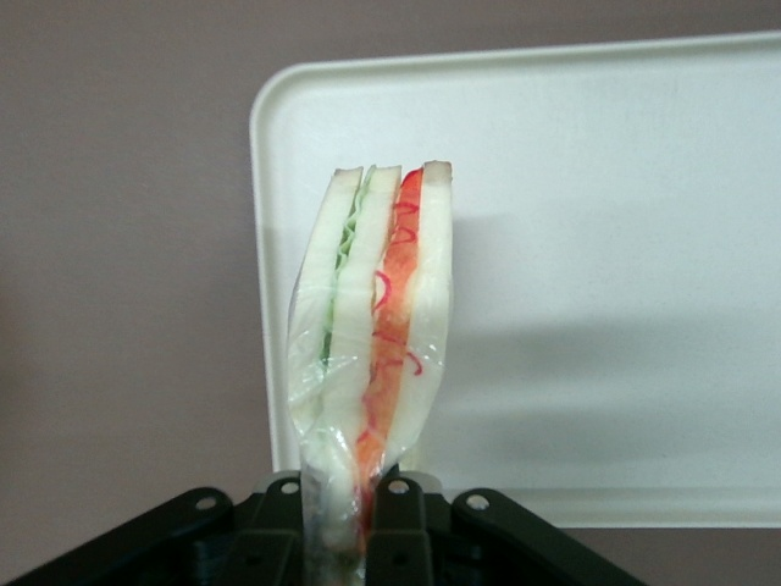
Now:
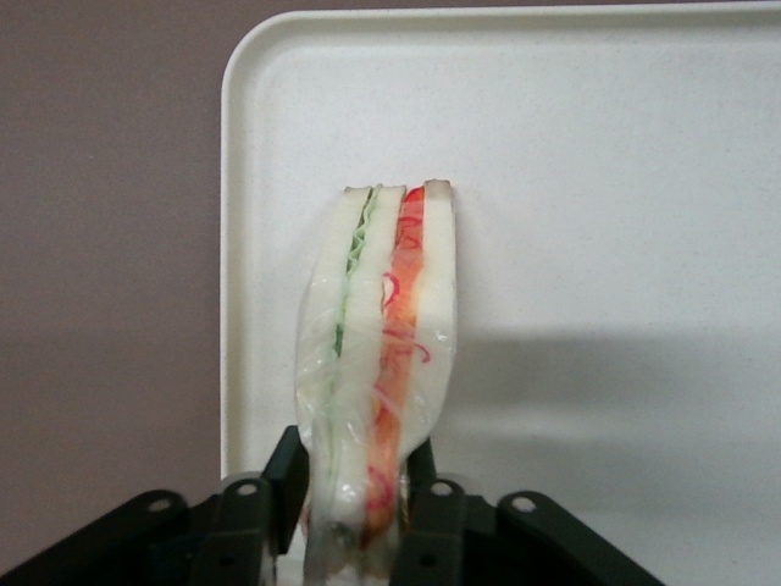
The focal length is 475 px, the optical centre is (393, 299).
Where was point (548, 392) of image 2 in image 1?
[517, 343]
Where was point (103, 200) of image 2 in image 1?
[156, 218]
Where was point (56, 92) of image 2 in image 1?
[113, 134]
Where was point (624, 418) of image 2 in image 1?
[576, 358]
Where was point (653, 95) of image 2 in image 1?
[580, 113]
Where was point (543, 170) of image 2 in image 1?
[502, 174]
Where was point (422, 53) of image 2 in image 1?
[404, 89]
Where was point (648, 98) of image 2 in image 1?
[577, 115]
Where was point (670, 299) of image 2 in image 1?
[604, 266]
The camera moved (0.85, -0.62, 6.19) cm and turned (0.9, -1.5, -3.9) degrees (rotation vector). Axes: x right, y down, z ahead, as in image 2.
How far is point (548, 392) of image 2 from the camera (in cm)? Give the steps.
In image 1: (517, 343)
Lens distortion: small
With the camera's turn undone = (517, 343) rotated by (-0.9, 1.5, 3.9) degrees = (527, 360)
Parallax in y = 360 - 392 = -32 px
Pixels from centre = 360 - 299 = 61 px
Depth = (focal length · move down - pixels from centre · move ahead) / parallax = (475 · (-0.62) - 61 · 6.19) / (-32) = (-294.5 - 377.59) / (-32) = -672.09 / (-32) = 21.0 cm
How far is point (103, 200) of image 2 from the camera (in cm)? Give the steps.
In image 1: (156, 218)
Lens distortion: small
With the camera's turn undone = (156, 218) rotated by (-0.9, 1.5, 3.9) degrees = (178, 211)
Parallax in x = 178 - 103 = 75 px
Pixels from centre = 178 - 393 = -215 px
Depth = (focal length · move right - pixels from centre · move ahead) / parallax = (475 · 0.85 - (-215) · 6.19) / 75 = (403.75 - (-1330.85)) / 75 = 1734.6 / 75 = 23.1 cm
